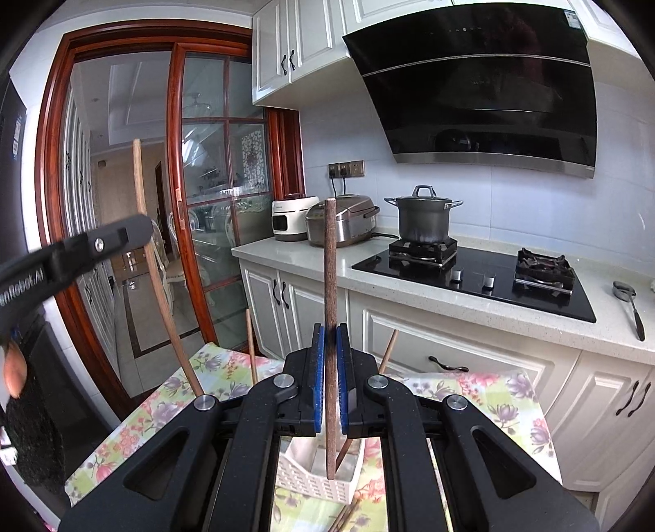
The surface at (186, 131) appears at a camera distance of 109.3 cm.
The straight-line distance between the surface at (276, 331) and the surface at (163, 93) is 415.3 cm.
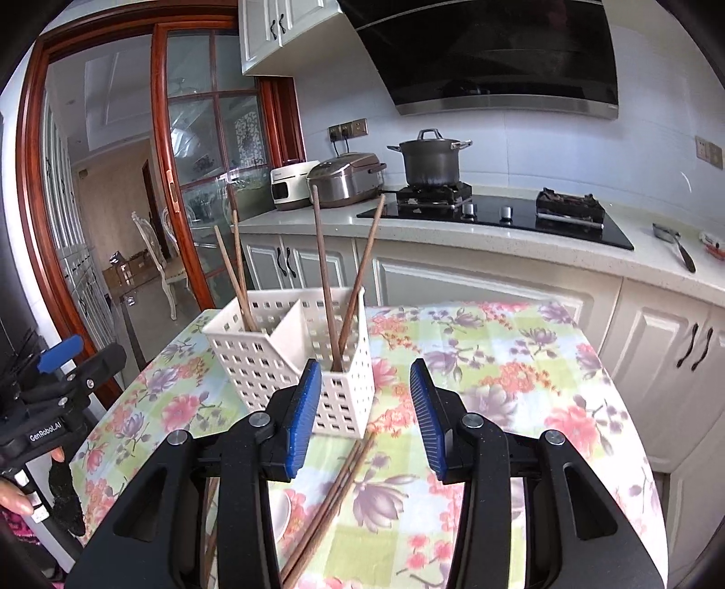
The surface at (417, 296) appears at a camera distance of 79.2 cm.
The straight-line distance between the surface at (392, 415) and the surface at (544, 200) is 69.8 cm.
